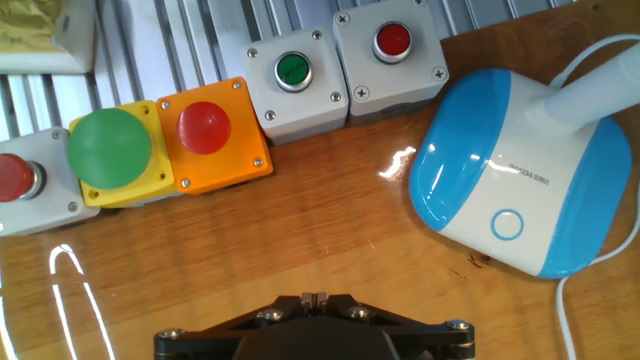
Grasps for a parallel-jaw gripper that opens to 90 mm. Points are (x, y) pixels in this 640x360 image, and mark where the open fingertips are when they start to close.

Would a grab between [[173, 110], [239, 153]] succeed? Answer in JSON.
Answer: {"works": true}

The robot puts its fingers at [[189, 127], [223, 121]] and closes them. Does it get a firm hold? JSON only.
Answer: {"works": false, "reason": "too_narrow"}

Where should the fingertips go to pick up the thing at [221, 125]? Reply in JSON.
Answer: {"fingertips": [[182, 162], [232, 100]]}

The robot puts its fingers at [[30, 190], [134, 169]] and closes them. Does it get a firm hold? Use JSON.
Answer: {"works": false, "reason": "finger_hits_object"}

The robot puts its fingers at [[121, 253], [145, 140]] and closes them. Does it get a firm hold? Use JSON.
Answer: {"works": false, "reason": "finger_hits_object"}

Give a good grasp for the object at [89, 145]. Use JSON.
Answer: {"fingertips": [[102, 202], [130, 99]]}

